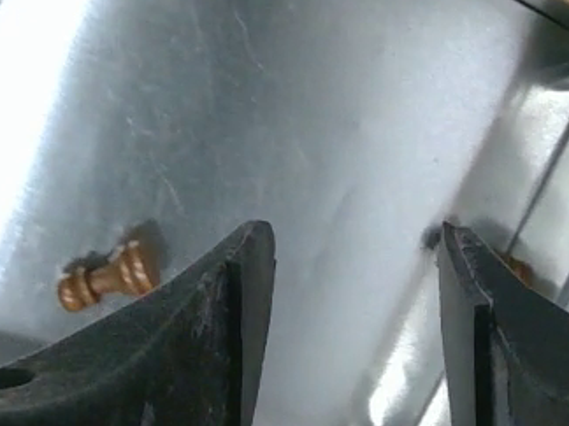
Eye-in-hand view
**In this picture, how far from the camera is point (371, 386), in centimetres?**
~26.8 centimetres

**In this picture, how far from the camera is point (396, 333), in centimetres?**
~26.3 centimetres

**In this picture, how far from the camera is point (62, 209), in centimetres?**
~23.0 centimetres

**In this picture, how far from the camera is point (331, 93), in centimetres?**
~23.1 centimetres

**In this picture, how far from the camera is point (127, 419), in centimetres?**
~7.3 centimetres

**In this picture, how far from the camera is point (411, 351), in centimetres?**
~26.6 centimetres

